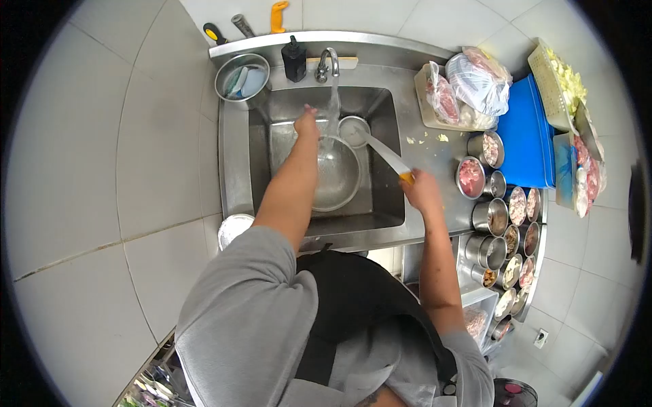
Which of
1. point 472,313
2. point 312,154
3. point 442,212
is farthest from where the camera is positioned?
point 472,313

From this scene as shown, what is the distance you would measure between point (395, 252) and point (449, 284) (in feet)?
4.01

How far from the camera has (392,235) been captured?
69.4cm

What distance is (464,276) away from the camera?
71.4cm

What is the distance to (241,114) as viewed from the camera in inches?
23.54

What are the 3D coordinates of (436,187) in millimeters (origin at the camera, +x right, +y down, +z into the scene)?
(257, -56, 437)

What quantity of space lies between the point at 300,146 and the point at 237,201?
286mm

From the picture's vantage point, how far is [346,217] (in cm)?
100.8

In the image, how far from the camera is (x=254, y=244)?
0.26 meters

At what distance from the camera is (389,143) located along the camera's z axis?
29.02 inches

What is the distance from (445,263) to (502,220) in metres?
0.61

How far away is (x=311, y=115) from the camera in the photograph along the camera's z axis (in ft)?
1.97

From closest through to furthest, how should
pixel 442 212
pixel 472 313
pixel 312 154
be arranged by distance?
1. pixel 442 212
2. pixel 312 154
3. pixel 472 313

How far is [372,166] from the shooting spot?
1.02m

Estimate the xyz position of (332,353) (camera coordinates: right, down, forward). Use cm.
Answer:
(0.6, 14.0, 17.0)

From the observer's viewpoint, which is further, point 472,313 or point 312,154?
point 472,313

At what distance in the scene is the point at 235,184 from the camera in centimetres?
62.2

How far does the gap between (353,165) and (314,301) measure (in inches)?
28.94

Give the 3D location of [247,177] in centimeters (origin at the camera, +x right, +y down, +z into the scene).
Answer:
(-25.1, -10.8, 62.4)

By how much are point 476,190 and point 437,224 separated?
1.549 ft

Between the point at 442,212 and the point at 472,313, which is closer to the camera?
the point at 442,212

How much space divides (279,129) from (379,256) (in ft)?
3.71

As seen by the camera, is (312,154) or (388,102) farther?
(388,102)
